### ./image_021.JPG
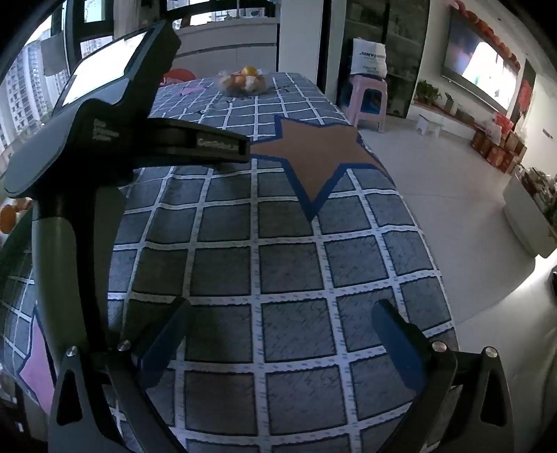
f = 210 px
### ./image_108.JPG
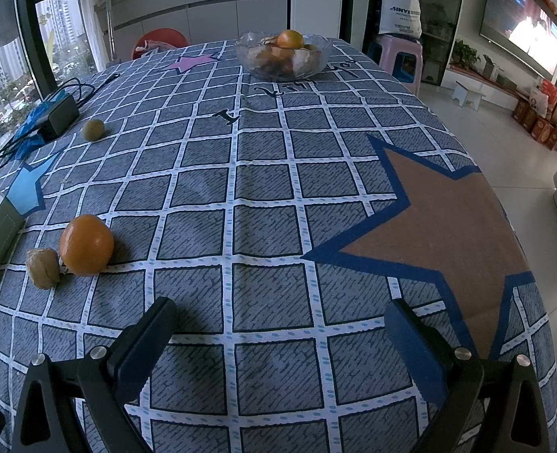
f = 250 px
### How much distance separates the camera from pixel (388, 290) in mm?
115 millimeters

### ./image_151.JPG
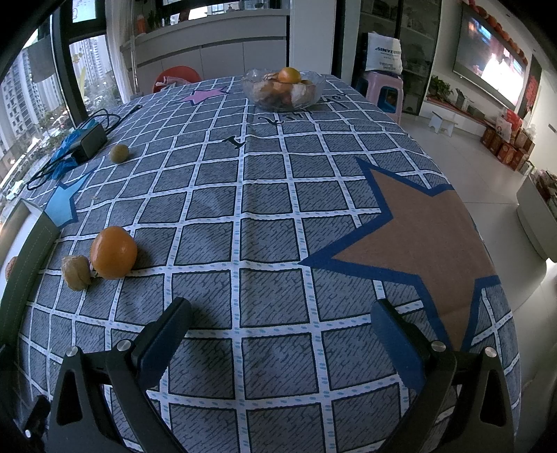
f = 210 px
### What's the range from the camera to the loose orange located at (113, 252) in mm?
103 millimeters

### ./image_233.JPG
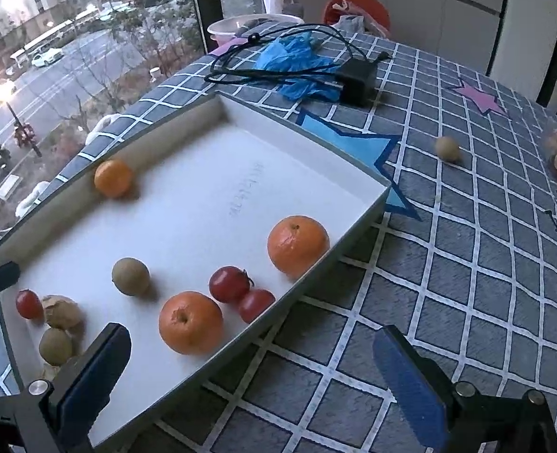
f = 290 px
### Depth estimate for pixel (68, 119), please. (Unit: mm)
901 millimeters

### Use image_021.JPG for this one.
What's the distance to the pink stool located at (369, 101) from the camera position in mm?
1336 millimeters

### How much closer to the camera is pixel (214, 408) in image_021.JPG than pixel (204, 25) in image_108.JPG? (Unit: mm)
930 millimeters

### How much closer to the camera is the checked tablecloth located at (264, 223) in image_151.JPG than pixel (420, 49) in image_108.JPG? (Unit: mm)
929 millimeters

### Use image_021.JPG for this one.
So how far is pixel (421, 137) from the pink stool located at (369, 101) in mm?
714 millimeters

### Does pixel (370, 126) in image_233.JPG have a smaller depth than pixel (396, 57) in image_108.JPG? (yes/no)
Yes

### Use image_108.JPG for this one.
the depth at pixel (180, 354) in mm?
96 millimeters

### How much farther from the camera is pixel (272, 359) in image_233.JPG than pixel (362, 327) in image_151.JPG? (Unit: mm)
59 millimeters

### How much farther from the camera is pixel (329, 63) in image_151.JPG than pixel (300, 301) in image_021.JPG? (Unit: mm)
881 millimeters

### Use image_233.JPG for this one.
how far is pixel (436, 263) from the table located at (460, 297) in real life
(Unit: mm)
32 millimeters

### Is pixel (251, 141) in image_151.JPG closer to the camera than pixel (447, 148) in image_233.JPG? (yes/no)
Yes

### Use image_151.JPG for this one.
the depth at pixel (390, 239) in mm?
137 millimeters

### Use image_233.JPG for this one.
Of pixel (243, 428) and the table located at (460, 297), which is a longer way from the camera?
The table located at (460, 297)

